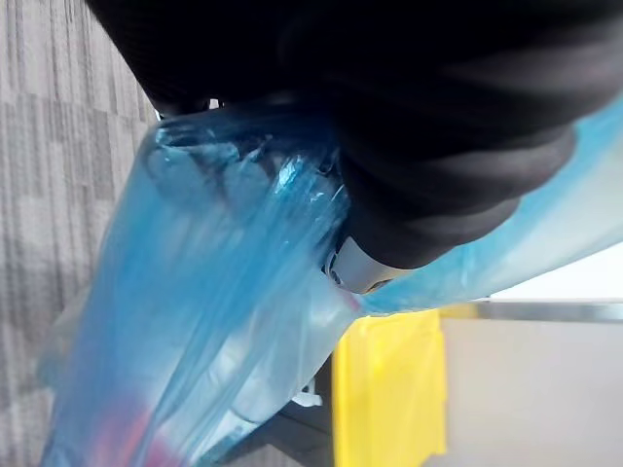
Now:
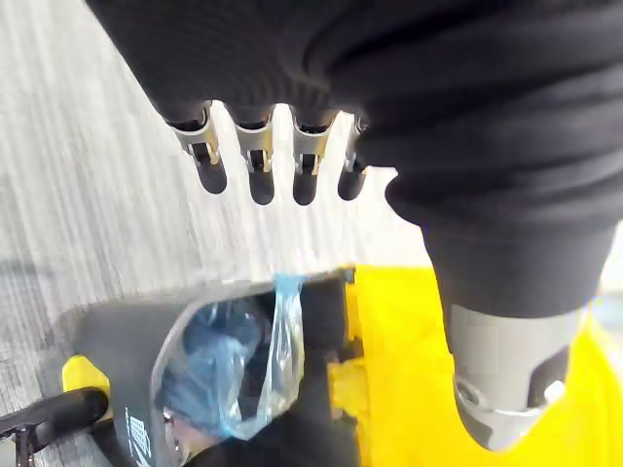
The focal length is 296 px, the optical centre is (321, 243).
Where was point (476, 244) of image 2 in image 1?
on the gripper
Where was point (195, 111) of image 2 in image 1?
on the gripper
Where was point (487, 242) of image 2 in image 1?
on the gripper
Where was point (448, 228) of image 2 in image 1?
on the gripper
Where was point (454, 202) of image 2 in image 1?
on the gripper
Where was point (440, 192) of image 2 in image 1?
on the gripper
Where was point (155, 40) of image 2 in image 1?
on the gripper
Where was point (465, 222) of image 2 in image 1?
on the gripper
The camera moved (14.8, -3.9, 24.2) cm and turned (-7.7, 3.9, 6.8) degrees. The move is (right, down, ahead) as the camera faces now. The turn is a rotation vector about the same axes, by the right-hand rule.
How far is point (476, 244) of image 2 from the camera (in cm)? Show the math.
Same point in image 1: it moves with the camera, so can't triangulate
Estimated depth ≈ 6.6 cm
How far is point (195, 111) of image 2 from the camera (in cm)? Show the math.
Same point in image 1: it moves with the camera, so can't triangulate
Estimated depth ≈ 10.0 cm
